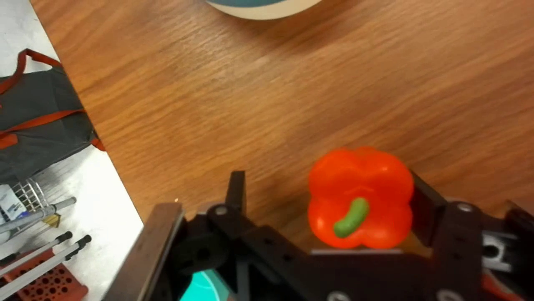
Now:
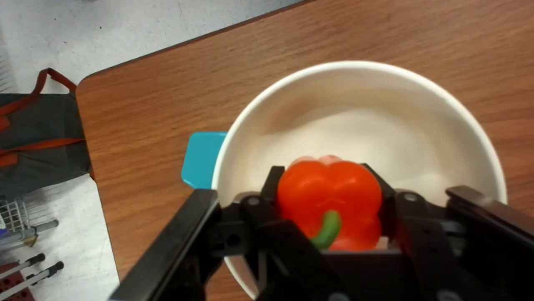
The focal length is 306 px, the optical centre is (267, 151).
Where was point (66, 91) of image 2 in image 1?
[49, 67]
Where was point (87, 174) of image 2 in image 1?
[91, 145]
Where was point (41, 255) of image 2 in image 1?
[68, 232]
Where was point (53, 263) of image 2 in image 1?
[81, 237]
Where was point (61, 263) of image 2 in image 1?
[88, 236]
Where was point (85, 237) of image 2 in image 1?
[104, 207]
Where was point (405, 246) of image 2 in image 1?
on the gripper
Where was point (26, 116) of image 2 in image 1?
[15, 95]
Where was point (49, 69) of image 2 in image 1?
[27, 50]
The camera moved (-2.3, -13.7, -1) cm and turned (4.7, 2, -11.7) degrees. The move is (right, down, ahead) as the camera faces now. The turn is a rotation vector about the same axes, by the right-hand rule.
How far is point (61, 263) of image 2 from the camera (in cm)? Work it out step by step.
Same point in image 1: (88, 236)
Lens distortion: small
With the camera's turn undone = (88, 236) rotated by (-4.7, -2, 11.7) degrees = (52, 224)
Disparity in y = 224 - 263 = -39 px
Pixels from centre = 224 - 151 = 73 px
Depth = (focal length * move down - pixels from centre * move ahead) / disparity = (306 * (-13.7) - 73 * (-1)) / (-39) = (-4192.2 - (-73)) / (-39) = -4119.2 / (-39) = 105.6 cm
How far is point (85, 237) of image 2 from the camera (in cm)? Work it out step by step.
Same point in image 1: (104, 207)
Lens distortion: small
With the camera's turn undone = (104, 207) rotated by (-4.7, -2, 11.7) degrees = (77, 198)
Disparity in y = 198 - 237 = -39 px
Pixels from centre = 198 - 151 = 47 px
Depth = (focal length * move down - pixels from centre * move ahead) / disparity = (306 * (-13.7) - 47 * (-1)) / (-39) = (-4192.2 - (-47)) / (-39) = -4145.2 / (-39) = 106.3 cm
